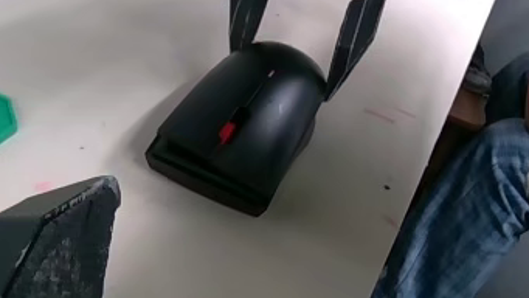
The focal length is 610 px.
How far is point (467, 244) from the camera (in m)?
1.005
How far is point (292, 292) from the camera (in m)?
0.233
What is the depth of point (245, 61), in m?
0.300
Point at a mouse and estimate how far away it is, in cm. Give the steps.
Position in the image: (230, 140)
Edges: (193, 89), (296, 154)
Span in pixels = √((296 − 193)² + (154 − 89)²) = 122 px
Physical span ≈ 5.6 cm
Distance from the camera = focal length × physical span / span in pixels = 610 × 5.6 / 122 = 28.0 cm
